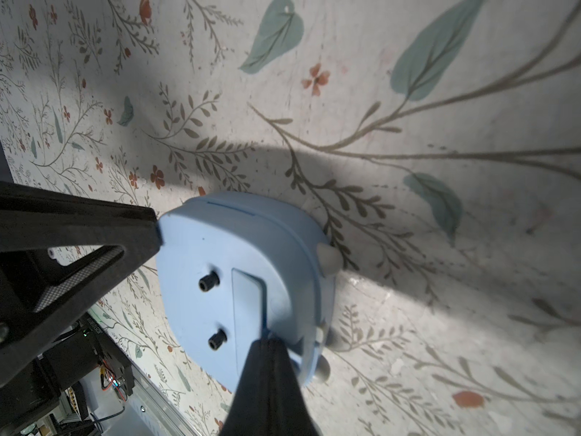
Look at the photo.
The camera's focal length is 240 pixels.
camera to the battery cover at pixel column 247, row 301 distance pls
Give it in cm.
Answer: 9.8 centimeters
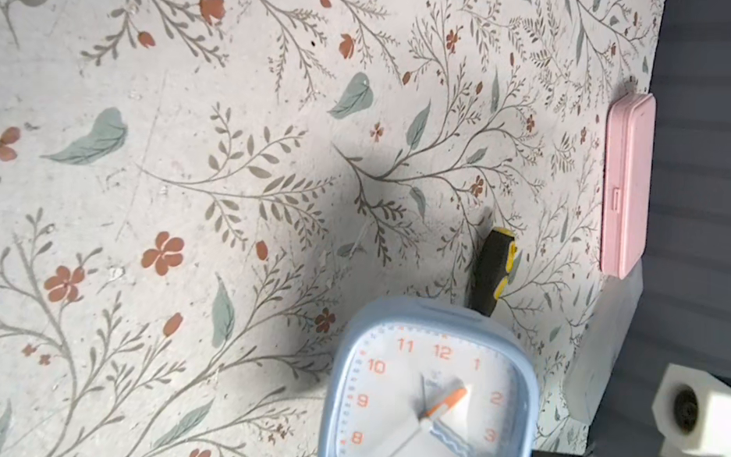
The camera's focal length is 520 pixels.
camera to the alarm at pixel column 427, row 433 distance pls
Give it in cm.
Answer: 23.2 centimeters
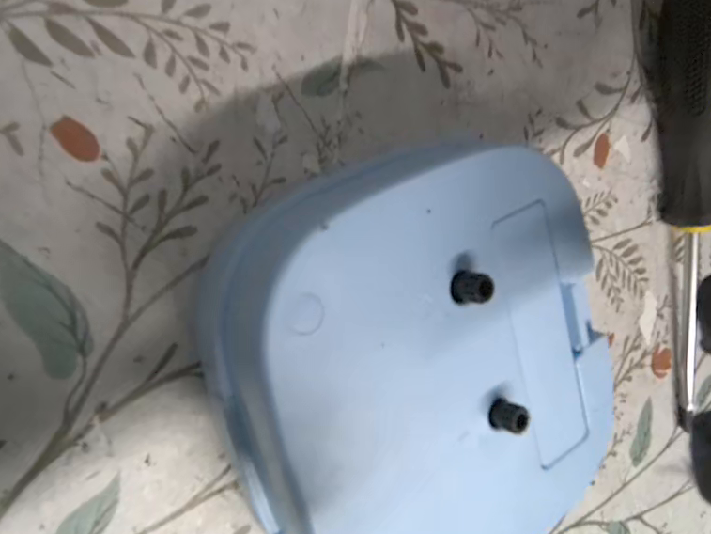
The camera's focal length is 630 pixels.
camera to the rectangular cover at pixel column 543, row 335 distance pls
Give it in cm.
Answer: 14.0 centimeters
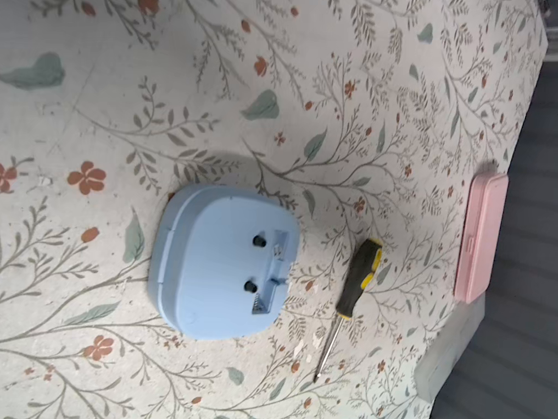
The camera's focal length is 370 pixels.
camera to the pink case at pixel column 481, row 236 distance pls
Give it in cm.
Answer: 53.8 centimeters
